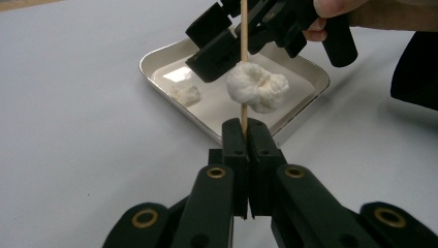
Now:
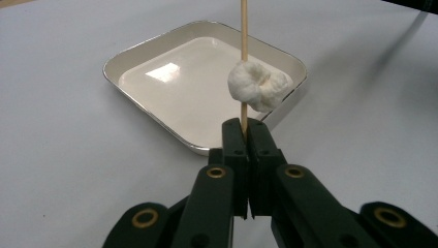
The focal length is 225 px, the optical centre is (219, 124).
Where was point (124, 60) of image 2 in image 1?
[158, 58]
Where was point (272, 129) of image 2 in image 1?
[293, 133]
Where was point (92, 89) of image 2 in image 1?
[127, 82]
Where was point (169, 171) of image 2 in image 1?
[198, 161]
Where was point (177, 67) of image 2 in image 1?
hidden
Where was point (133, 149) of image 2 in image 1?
[165, 139]
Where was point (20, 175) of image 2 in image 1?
[64, 153]
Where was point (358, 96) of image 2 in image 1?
[379, 107]
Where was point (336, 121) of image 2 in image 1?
[356, 128]
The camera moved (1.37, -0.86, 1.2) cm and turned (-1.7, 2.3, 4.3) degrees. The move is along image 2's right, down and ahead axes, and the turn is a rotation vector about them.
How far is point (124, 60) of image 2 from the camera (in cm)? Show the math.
In image 1: (158, 58)
Lens distortion: small
With the camera's turn undone = (158, 58) rotated by (1.7, -2.3, -4.3) degrees = (142, 55)
Disparity in x = 142 - 124 = 18 px
Pixels from centre = 142 - 219 = -77 px
Depth = (focal length * move right - pixels from centre * move ahead) / disparity = (225 * 1.37 - (-77) * 1.2) / 18 = (308.25 - (-92.4)) / 18 = 400.65 / 18 = 22.3 cm
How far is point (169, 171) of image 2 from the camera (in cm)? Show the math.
In image 1: (198, 161)
Lens distortion: small
With the camera's turn undone = (198, 161) rotated by (1.7, -2.3, -4.3) degrees = (192, 156)
Disparity in x = 192 - 169 = 23 px
Pixels from centre = 192 - 219 = -27 px
Depth = (focal length * move right - pixels from centre * move ahead) / disparity = (225 * 1.37 - (-27) * 1.2) / 23 = (308.25 - (-32.4)) / 23 = 340.65 / 23 = 14.8 cm
